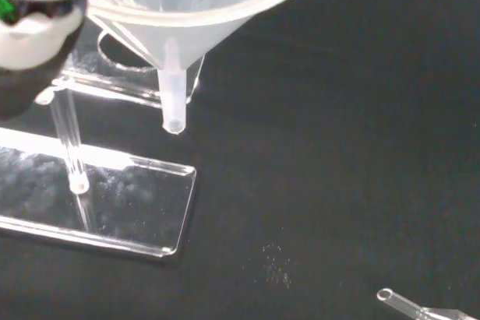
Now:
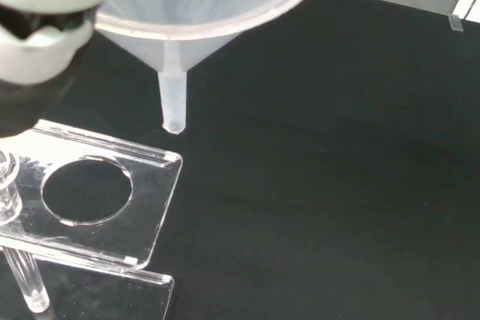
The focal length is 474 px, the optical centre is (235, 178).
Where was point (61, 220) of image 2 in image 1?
[117, 66]
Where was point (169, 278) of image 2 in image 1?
[192, 169]
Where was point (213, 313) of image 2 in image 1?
[232, 197]
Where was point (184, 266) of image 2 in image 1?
[204, 161]
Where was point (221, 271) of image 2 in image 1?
[237, 165]
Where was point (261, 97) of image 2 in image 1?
[268, 24]
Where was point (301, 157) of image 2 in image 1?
[306, 75]
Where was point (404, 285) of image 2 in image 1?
[399, 178]
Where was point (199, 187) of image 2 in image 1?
[214, 98]
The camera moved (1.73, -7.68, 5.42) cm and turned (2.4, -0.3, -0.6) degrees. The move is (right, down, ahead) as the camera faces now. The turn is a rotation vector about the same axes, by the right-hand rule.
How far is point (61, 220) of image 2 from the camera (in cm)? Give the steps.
Match in image 1: (117, 66)
Lens distortion: small
Corrected for the turn = (117, 66) rotated by (-2.4, 0.3, 0.6) degrees = (122, 86)
Disparity in y = 86 - 220 = -134 px
Pixels from centre = 86 - 178 = -92 px
Depth = (focal length * move down - pixels from centre * move ahead) / disparity = (474 * (-7.68) - (-92) * 5.42) / (-134) = (-3640.32 - (-498.64)) / (-134) = -3141.68 / (-134) = 23.4 cm
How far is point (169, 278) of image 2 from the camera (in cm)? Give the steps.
Match in image 1: (192, 169)
Lens distortion: small
Corrected for the turn = (192, 169) rotated by (-2.4, 0.3, 0.6) degrees = (194, 188)
Disparity in y = 188 - 278 = -90 px
Pixels from centre = 188 - 178 = 10 px
Depth = (focal length * move down - pixels from centre * move ahead) / disparity = (474 * (-7.68) - 10 * 5.42) / (-90) = (-3640.32 - 54.2) / (-90) = -3694.52 / (-90) = 41.1 cm
